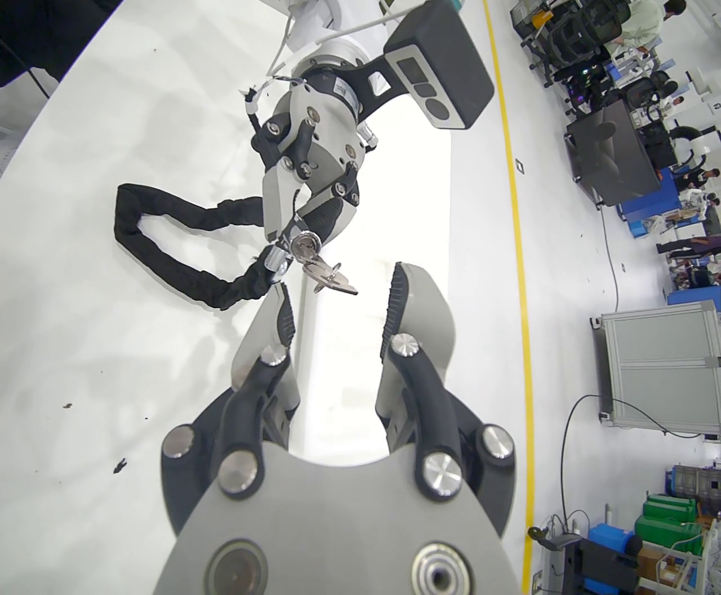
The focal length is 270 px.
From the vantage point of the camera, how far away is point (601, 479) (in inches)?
81.02

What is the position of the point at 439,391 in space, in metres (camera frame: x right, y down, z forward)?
(0.026, 0.029, 0.075)

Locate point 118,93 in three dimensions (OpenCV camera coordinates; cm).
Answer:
(-26.7, -23.2, 29.8)

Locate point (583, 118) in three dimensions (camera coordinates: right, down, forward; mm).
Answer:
(2888, -2073, 2943)

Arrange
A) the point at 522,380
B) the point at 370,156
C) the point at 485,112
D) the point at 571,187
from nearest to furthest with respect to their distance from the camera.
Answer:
the point at 370,156 < the point at 522,380 < the point at 485,112 < the point at 571,187

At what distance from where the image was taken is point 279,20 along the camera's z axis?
1.407 feet

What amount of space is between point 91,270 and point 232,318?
142mm

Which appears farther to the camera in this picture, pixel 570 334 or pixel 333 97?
pixel 570 334

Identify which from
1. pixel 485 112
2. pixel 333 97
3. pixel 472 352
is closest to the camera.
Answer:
pixel 333 97

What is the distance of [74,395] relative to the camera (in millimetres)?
238

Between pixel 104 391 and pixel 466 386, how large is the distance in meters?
1.46

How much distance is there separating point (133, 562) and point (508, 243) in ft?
7.24

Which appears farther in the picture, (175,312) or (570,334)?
(570,334)

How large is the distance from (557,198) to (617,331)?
1364 mm

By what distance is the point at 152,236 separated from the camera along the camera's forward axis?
0.29 metres

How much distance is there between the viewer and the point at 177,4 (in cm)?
35.0

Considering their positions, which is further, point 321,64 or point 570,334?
point 570,334

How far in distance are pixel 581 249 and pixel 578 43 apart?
2.73 metres

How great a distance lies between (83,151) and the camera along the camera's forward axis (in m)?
0.27

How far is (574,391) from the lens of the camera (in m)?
2.00

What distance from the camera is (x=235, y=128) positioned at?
14.12 inches

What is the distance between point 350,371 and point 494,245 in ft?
5.86

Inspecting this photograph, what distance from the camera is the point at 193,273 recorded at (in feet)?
0.96
